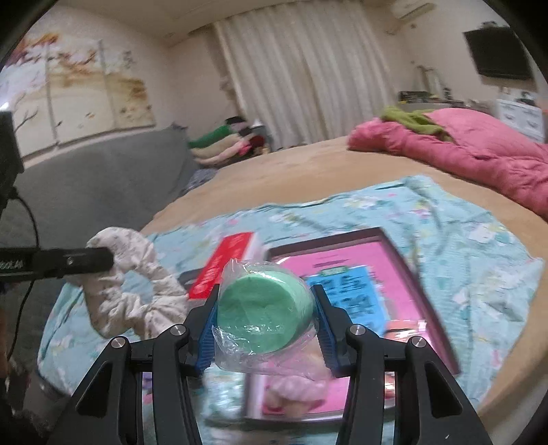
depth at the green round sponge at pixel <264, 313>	3.4 inches
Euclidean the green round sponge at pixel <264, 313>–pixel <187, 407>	2.0 inches
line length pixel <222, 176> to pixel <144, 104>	45.8 inches
